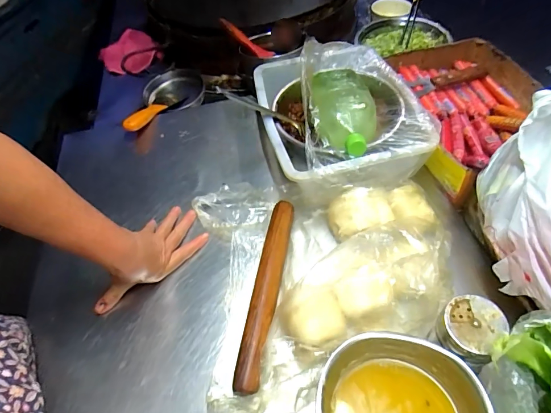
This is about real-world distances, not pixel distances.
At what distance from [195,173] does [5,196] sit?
346mm

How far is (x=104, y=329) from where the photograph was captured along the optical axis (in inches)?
21.27

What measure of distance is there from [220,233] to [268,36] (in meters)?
0.517

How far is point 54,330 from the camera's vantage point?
0.533m

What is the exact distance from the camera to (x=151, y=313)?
0.549 m

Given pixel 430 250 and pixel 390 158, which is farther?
pixel 390 158

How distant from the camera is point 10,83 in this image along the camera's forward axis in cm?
160.0

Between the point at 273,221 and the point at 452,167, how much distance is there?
29.0cm

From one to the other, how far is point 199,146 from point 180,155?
0.141ft

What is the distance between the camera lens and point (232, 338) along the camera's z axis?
1.686 feet

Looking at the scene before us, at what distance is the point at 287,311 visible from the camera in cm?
46.0

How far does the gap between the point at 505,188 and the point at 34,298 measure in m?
0.630

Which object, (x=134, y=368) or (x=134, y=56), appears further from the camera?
(x=134, y=56)

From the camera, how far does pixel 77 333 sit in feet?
1.752

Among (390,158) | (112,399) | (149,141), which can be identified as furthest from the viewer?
(149,141)

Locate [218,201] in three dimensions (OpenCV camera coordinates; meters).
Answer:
(-0.093, -0.009, 0.634)

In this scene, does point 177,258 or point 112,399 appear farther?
point 177,258

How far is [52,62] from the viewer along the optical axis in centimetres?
168.8

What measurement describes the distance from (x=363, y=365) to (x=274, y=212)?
0.869ft

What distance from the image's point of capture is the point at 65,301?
553mm

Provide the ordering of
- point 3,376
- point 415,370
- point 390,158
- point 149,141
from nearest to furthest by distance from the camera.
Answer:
point 3,376 < point 415,370 < point 390,158 < point 149,141

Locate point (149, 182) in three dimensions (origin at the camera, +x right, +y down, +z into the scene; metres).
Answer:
(-0.230, -0.046, 0.704)

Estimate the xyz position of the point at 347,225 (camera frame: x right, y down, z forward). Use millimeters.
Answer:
(104, 26, 540)
